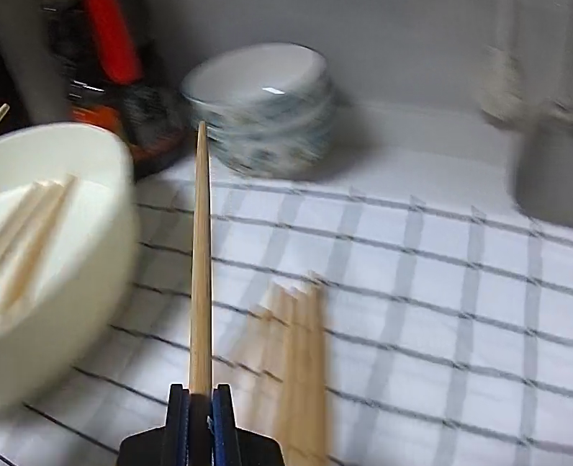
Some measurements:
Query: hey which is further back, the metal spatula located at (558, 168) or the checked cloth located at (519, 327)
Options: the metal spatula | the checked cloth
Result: the metal spatula
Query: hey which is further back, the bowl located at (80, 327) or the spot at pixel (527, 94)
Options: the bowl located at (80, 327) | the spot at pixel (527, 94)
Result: the spot at pixel (527, 94)
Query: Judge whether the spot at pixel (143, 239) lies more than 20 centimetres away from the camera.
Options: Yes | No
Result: Yes
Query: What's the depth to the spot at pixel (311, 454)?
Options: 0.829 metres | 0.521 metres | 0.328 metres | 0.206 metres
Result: 0.206 metres
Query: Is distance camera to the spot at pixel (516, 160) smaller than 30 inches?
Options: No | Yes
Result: Yes
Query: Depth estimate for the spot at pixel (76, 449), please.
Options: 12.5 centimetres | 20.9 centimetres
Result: 20.9 centimetres
